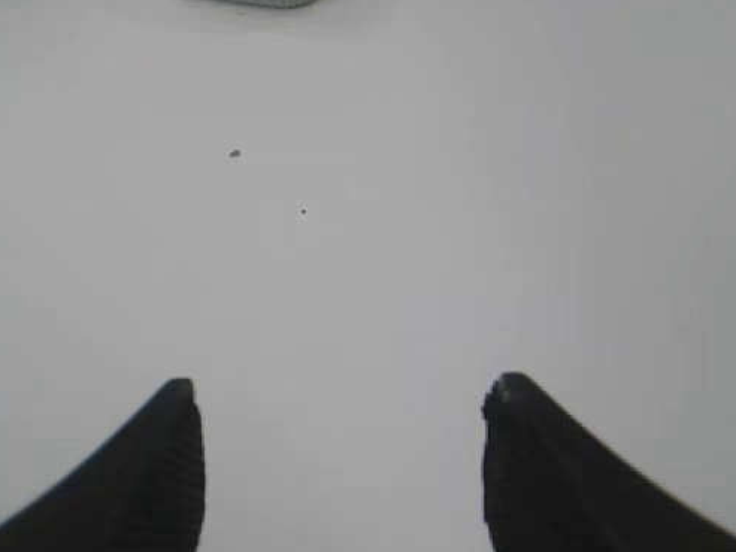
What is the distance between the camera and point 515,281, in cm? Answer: About 40.0 cm from the camera.
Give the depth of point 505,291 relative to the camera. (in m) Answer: Looks like 0.396 m.
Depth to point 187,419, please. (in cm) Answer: The camera is 10.5 cm from point 187,419.
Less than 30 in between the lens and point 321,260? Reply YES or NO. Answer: YES.
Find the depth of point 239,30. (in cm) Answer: Estimated at 51.8 cm.
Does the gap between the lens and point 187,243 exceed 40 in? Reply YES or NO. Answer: NO.
